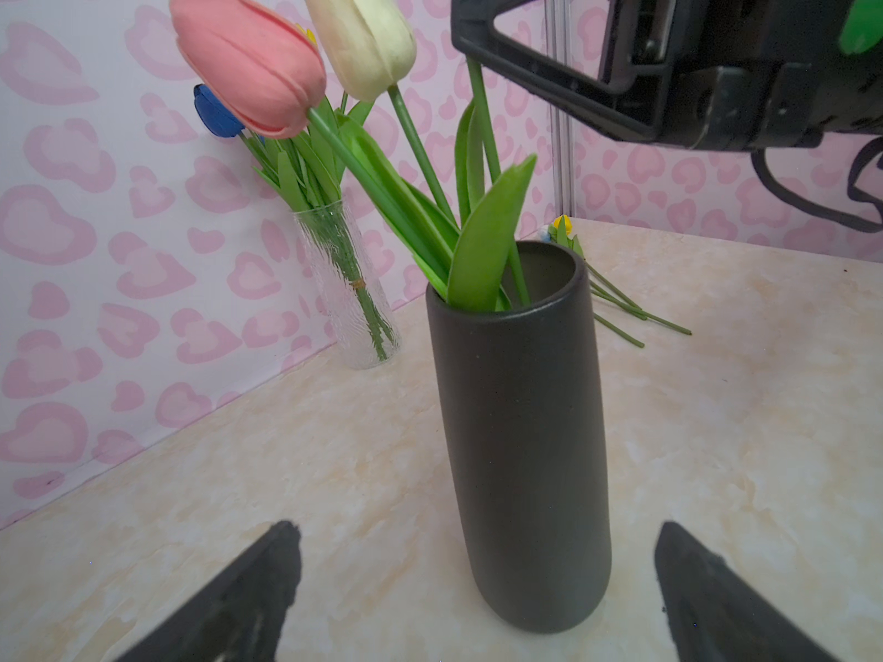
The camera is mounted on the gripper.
Between the vase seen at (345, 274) and the tall leaf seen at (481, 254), the tinier object in reality is the tall leaf.
the depth move for the dark tapered container seen at (517, 373) to reach the vase, relative to the camera, is farther
The side of the image the dark tapered container seen at (517, 373) must move toward to reach the vase is the left.
